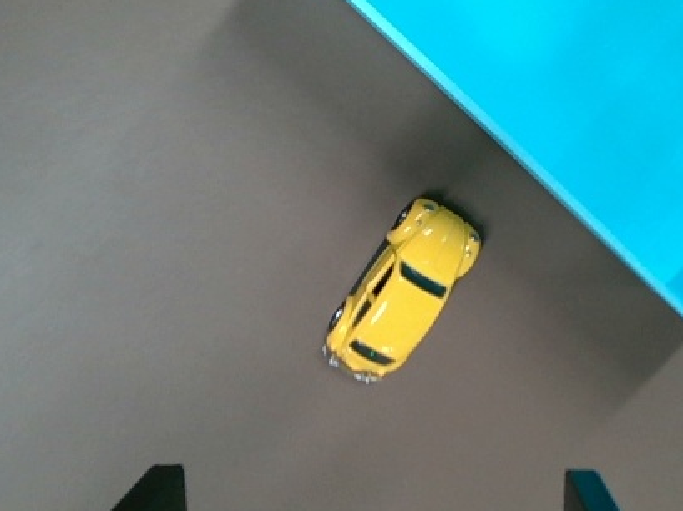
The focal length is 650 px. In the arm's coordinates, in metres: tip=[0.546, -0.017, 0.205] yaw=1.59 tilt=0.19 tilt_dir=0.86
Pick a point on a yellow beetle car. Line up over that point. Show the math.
Yellow beetle car: at (398, 296)
Going straight down, the gripper lands at: (348, 267)
Error right in the image ≈ 0.024 m
Error up in the image ≈ -0.008 m
Image right, in the arm's axes = (cos(yaw), sin(yaw)) = (cos(1.59), sin(1.59)) = (-0.019, 1.000)
Image up, in the arm's axes = (-sin(yaw), cos(yaw)) = (-1.000, -0.019)
Move = error right × image right + error up × image up = 0.024 × (-0.019, 1.000) + (-0.008) × (-1.000, -0.019) = (0.008, 0.024) m
New position = tip + move = (0.546, -0.017) + (0.008, 0.024) = (0.554, 0.007) m
Distance to move = √(0.008² + 0.024²) = 0.025 m
Lined up before moving (within 0.02 m)? 0.025 ≥ 0.02, so no
